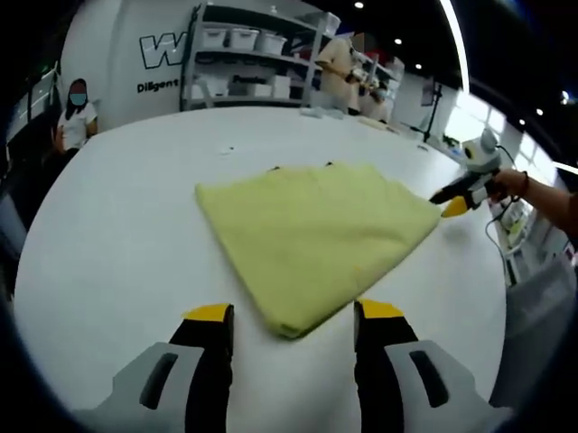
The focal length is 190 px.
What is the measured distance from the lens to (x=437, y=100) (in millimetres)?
1332

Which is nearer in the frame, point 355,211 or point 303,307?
point 303,307

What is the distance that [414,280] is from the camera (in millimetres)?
168

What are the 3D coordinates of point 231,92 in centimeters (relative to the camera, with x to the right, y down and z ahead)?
(-82.6, -165.7, 208.8)

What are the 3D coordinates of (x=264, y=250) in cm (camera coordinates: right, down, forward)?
(-2.6, 3.0, 16.9)

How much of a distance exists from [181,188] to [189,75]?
5.928ft

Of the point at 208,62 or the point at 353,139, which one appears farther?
the point at 208,62

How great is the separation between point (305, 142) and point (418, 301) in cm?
42.3

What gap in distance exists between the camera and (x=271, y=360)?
0.326ft

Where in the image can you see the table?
(108,234)

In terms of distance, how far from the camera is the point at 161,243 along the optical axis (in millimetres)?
153

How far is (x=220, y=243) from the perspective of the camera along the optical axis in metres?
0.170

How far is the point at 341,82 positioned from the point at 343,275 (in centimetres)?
166.8

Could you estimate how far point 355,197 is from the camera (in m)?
0.272

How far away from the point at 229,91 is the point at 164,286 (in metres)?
2.700

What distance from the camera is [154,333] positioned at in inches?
3.56

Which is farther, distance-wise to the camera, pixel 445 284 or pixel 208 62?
pixel 208 62

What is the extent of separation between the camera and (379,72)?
2995 mm
